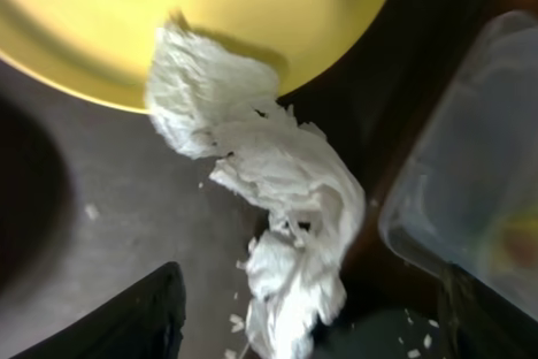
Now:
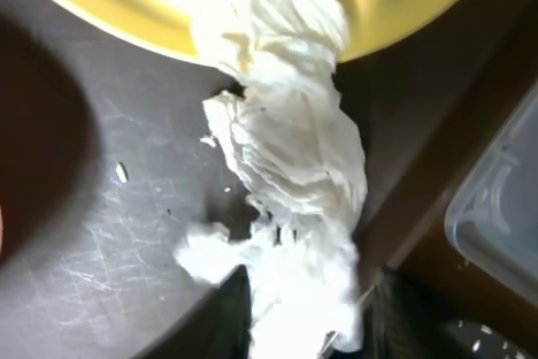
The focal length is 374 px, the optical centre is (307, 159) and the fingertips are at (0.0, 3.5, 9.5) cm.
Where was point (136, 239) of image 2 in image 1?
[108, 269]
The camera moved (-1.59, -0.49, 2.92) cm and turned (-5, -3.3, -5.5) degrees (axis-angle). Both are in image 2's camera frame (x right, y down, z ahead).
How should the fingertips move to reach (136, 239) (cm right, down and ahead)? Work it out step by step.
Same point in image 1: (108, 269)
Lens distortion: small
Corrected for the turn = (108, 269) rotated by (5, 3.3, 5.5) degrees = (131, 214)
Shift in y = 214 - 239 = -25 px
Pixels from centre = 214 - 159 = 55 px
Depth = (focal length * move down - pixels from centre * move ahead) / shift = (374 * (-0.49) - 55 * 2.92) / (-25) = (-183.26 - 160.6) / (-25) = -343.86 / (-25) = 13.8 cm
Right of the camera = (x - centre x) * depth / focal length = (136 - 307) * 13.8 / 374 = -6.3 cm
Down from the camera = (y - centre y) * depth / focal length = (239 - 159) * 13.8 / 374 = 3.0 cm
Offset = (right, down, depth) - fingertips = (-6.3, 3.0, 13.8) - (0.0, 3.5, 9.5) = (-6.3, -0.5, 4.3) cm
Is that point where the fingertips would close? no
